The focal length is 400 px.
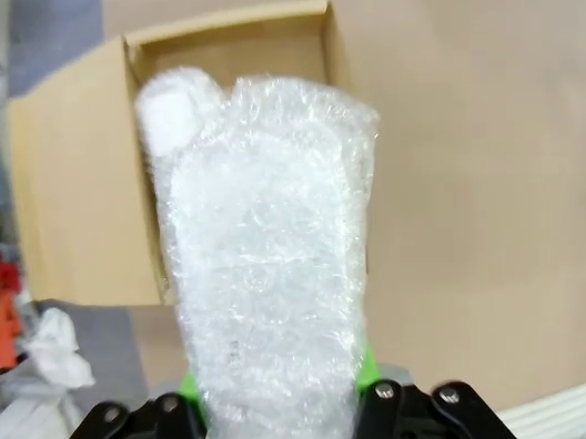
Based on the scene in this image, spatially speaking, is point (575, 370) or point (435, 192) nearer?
point (435, 192)

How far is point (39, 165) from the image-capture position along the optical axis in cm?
36.8

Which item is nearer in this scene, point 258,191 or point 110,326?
point 258,191

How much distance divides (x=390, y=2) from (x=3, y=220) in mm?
1450

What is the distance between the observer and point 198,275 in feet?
0.354

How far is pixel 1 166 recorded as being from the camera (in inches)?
47.31

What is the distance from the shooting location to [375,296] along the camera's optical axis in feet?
1.411

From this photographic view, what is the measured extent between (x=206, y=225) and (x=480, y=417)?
8.9cm

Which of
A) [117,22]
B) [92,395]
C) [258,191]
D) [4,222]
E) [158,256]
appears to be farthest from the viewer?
[92,395]

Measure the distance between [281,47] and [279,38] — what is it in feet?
0.034

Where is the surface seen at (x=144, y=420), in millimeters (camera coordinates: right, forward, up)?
(-42, 99, -57)

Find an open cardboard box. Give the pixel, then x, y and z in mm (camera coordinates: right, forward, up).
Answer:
[76, 183], at (-206, 345, 36)

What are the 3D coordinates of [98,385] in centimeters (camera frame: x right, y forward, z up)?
(-76.2, 136.2, -64.8)

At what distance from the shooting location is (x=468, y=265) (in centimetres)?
42.8

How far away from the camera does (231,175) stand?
10.4 centimetres

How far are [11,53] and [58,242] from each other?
1.383 m

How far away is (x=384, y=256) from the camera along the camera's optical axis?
1.395 ft

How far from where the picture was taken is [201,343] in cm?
10.9
